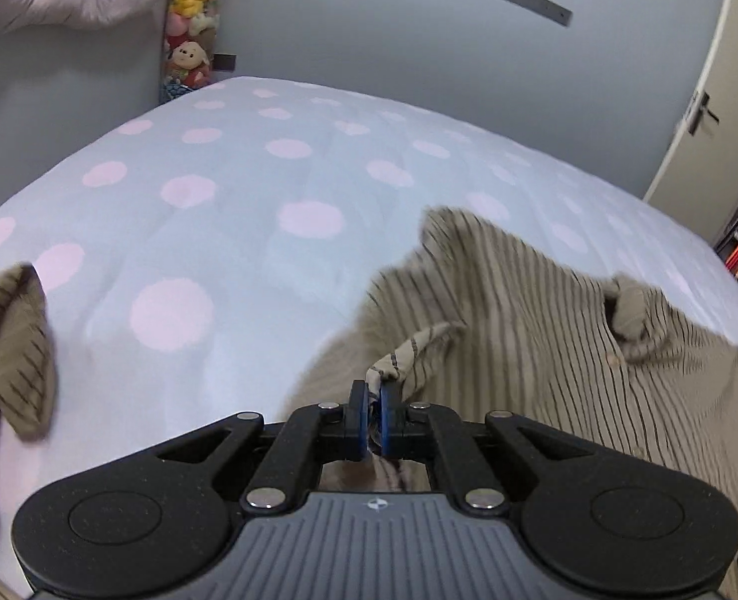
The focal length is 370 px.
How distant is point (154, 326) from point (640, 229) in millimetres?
918

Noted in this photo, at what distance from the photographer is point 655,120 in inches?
49.12

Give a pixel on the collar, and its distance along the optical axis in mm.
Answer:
(629, 312), 343 mm

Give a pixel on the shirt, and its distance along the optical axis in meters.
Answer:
[549,347], 0.301 meters

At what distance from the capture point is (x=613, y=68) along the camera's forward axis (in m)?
1.167

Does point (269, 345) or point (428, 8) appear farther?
point (428, 8)

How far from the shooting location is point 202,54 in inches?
49.75

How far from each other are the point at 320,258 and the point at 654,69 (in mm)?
1914

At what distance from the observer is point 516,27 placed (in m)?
1.173

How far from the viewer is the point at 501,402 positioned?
0.812 feet

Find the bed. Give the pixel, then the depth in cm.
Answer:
[235,227], 33.3 cm

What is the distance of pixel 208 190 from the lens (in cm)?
37.2

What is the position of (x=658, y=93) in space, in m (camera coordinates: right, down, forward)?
(1.390, -1.004, 1.162)

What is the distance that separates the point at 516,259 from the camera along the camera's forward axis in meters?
0.324

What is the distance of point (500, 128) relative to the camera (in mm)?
1466

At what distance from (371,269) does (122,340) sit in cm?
21.5

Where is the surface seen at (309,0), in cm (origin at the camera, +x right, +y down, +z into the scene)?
(-26.9, -129.9, 120.8)

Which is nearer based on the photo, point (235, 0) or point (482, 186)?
point (482, 186)

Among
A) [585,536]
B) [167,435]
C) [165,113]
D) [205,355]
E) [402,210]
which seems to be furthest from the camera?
[165,113]

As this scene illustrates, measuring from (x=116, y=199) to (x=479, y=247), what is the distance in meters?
0.384
